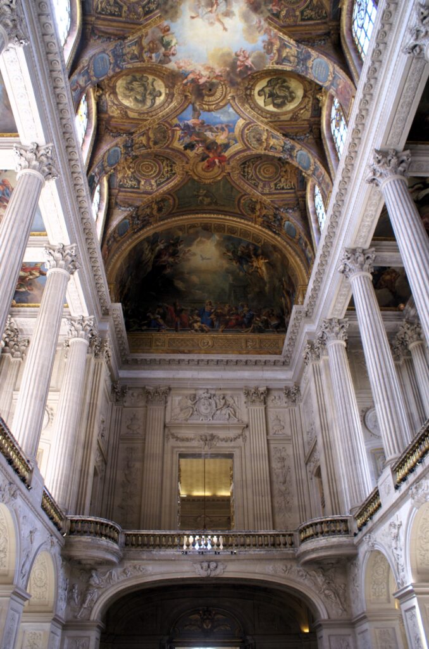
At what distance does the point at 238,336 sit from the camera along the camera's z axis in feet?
79.3

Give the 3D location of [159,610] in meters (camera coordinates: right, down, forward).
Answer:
(-1.71, 8.79, 18.08)

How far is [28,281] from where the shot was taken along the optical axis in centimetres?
1945

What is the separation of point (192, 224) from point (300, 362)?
7181mm

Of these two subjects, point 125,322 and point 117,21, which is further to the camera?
point 125,322

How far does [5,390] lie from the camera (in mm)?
19969

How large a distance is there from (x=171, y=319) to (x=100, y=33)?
11.6m

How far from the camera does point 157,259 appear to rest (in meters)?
24.7

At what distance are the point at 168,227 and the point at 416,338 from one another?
10.4 m

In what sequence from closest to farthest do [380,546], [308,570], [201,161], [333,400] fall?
[380,546], [308,570], [333,400], [201,161]

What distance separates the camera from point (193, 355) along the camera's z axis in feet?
76.3

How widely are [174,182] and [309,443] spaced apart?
10735mm

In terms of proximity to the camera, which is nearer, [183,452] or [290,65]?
[290,65]

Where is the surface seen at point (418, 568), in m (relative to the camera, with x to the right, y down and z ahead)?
(3.85, 4.59, 11.07)

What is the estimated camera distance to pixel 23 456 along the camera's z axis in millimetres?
11656

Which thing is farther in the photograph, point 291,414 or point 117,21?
point 291,414

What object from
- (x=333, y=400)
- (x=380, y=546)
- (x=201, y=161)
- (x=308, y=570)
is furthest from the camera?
(x=201, y=161)

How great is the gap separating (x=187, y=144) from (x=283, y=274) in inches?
257

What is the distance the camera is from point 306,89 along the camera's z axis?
1833 centimetres

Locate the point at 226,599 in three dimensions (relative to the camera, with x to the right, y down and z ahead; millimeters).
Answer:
(365, 8562, 18297)

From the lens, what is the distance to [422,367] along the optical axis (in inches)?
754

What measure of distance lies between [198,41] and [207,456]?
45.9ft

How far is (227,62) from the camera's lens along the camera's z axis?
18078 millimetres
